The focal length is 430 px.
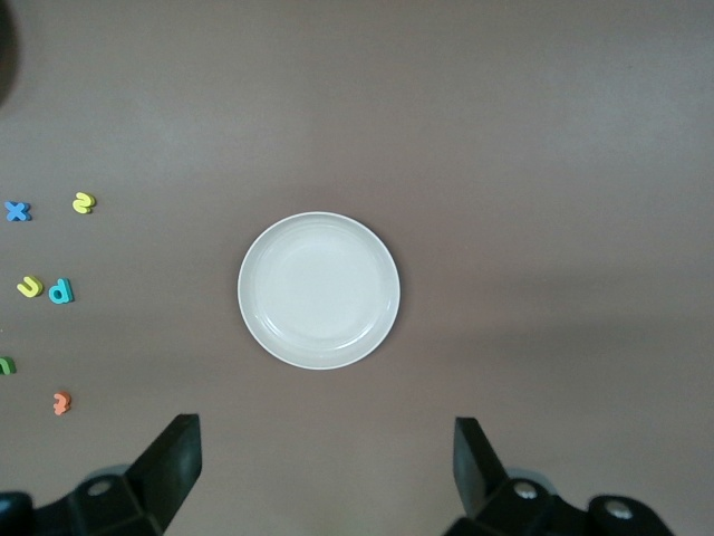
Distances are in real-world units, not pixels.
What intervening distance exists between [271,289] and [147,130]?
24.5 centimetres

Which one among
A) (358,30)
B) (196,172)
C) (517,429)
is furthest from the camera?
(517,429)

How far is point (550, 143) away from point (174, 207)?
18.34 inches

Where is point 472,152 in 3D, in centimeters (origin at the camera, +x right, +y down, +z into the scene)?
(13.5, -14.1, 51.7)

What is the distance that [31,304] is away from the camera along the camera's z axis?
1.854ft

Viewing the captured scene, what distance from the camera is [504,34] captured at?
492 millimetres

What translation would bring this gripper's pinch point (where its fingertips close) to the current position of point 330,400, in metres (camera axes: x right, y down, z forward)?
(-0.028, 0.115, 0.414)

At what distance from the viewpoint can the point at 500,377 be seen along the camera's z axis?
564 mm

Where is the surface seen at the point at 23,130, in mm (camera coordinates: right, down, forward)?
(-413, -172, 525)

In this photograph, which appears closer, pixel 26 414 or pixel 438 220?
pixel 438 220

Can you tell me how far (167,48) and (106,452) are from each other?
544mm

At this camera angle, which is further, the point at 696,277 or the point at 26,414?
the point at 26,414

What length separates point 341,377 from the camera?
1.875ft

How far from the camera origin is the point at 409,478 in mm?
592

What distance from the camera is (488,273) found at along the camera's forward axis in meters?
0.54

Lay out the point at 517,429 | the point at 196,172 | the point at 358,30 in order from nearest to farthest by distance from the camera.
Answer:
the point at 358,30 → the point at 196,172 → the point at 517,429

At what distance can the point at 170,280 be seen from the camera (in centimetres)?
55.6

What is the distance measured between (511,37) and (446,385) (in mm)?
431

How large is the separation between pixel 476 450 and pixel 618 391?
1.792 feet

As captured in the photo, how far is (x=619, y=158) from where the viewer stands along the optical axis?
513 millimetres

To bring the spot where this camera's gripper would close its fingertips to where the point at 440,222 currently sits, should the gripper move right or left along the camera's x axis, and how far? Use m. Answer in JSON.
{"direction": "right", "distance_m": 0.110}

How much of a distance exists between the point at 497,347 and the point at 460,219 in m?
0.17

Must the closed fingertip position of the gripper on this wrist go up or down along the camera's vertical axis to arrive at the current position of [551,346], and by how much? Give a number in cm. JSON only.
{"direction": "down", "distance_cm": 4.0}

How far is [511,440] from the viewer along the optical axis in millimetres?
578

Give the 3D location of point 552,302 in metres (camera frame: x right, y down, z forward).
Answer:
(0.245, 0.041, 0.545)

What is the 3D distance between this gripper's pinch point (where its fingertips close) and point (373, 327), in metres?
0.38

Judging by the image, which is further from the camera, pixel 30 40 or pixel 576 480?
pixel 576 480
